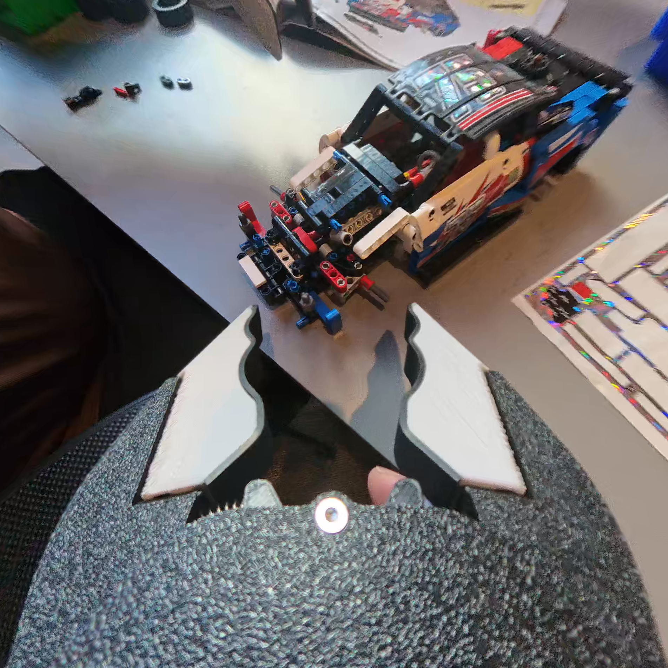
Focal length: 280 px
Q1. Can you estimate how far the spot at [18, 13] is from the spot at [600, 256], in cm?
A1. 65.0 cm

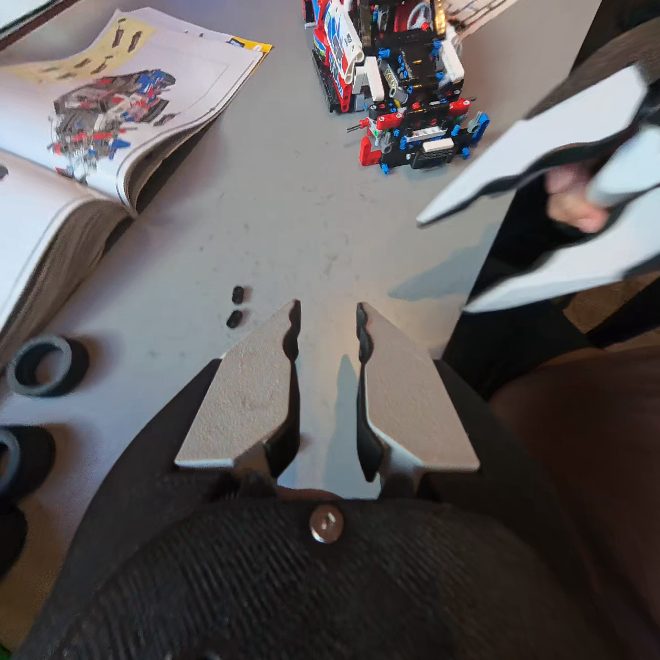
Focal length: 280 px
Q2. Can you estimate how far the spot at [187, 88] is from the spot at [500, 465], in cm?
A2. 41.8 cm

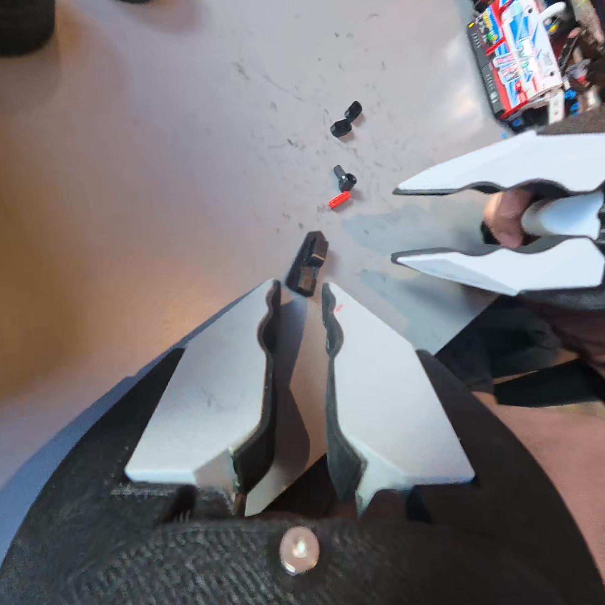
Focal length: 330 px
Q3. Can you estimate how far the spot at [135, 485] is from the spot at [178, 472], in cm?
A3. 0.8 cm

